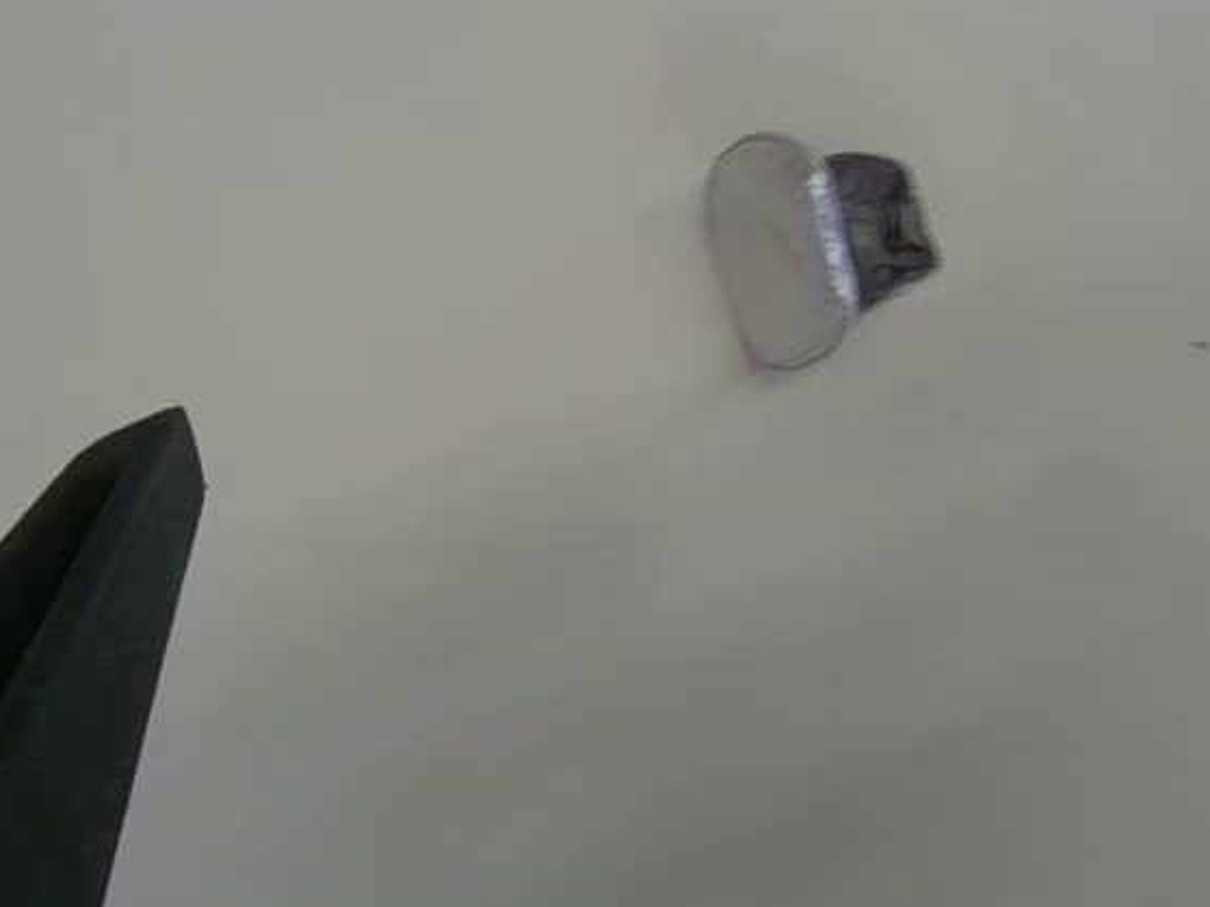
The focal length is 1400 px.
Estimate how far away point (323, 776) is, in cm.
23.4
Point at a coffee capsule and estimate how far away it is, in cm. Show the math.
Position in the image: (821, 245)
Edge pixels: (715, 272), (919, 204)
Span in the image = √((919 − 715)² + (272 − 204)²) = 215 px
Real span ≈ 3.4 cm
Depth = focal length × real span ÷ span in the image = 1400 × 3.4 ÷ 215 = 22.1 cm
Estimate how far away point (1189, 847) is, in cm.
24.1
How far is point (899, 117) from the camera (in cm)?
22.8
